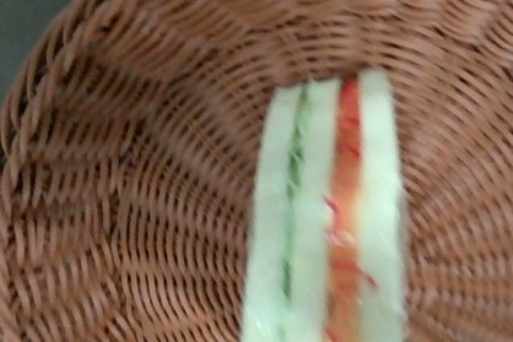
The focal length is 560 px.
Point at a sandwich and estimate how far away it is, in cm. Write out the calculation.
Position in the image: (325, 281)
Opposite edges: (244, 305), (403, 305)
Size in the image = 403 - 244 = 159 px
Physical size: about 5.0 cm
Distance from the camera = focal length * physical size / size in the image = 560 * 5.0 / 159 = 17.6 cm
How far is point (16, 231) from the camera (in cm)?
22.5
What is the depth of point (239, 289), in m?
0.26
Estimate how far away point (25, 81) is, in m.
0.21
